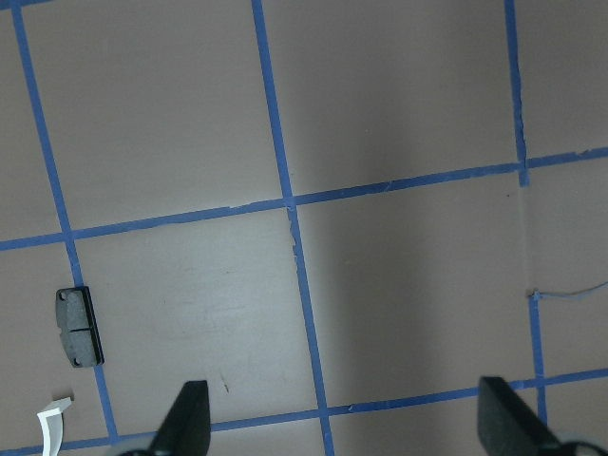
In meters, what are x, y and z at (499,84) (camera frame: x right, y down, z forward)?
(0.193, -0.146, 0.440)

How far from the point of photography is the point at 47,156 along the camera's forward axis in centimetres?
45.7

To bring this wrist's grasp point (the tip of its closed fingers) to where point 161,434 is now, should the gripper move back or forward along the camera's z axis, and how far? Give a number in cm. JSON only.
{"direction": "back", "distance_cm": 4.8}

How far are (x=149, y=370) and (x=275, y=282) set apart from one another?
173 mm

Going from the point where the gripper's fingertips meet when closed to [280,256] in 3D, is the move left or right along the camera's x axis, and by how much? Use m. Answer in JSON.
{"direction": "left", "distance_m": 0.040}

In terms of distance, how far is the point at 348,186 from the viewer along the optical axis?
1.500 ft

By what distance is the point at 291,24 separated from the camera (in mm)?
435

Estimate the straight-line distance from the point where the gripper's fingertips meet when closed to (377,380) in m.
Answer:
0.352

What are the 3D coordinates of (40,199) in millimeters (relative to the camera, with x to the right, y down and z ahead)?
(-281, -31, 464)

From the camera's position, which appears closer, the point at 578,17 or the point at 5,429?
the point at 578,17

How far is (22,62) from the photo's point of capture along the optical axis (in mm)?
443

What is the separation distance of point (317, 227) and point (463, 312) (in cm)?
18.2

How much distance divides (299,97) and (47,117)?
260 mm

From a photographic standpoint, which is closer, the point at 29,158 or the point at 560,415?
the point at 29,158

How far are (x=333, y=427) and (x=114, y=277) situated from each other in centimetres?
29.4

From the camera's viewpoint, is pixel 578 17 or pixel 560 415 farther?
pixel 560 415

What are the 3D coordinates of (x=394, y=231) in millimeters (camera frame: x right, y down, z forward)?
(93, 2, 463)

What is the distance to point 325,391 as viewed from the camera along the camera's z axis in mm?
491

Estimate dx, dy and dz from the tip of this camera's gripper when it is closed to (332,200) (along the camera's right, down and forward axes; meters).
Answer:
(0.014, -0.088, 0.299)

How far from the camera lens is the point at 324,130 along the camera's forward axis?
0.449 m

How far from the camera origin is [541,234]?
18.16 inches

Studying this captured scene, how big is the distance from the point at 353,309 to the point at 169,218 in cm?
21.9

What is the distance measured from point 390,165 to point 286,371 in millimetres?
251

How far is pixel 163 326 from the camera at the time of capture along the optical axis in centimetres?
48.2

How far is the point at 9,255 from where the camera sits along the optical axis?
1.552ft
